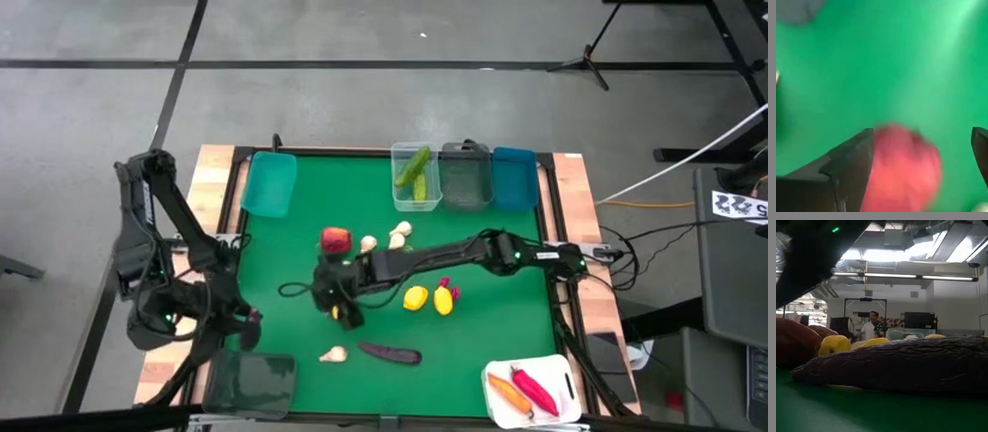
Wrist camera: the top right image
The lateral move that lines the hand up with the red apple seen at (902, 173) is 1.0 cm to the left.
